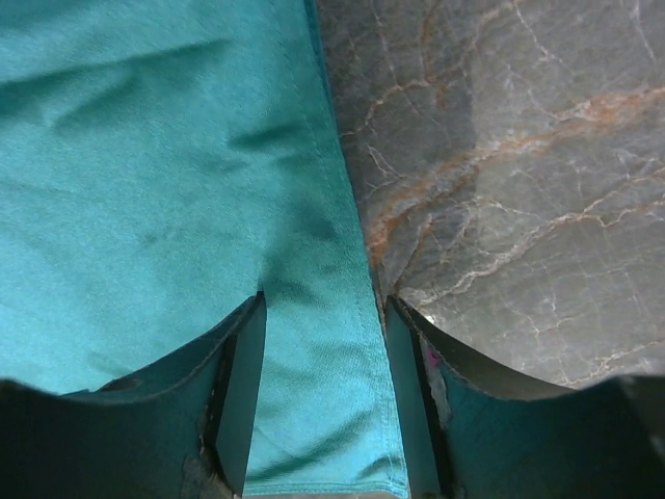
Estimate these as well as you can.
**Question:** Give the distance from the end effector fingertips to the soft teal-green cloth napkin near 174,182. No need to be exact. Spell it out.
**Answer:** sixty-seven millimetres

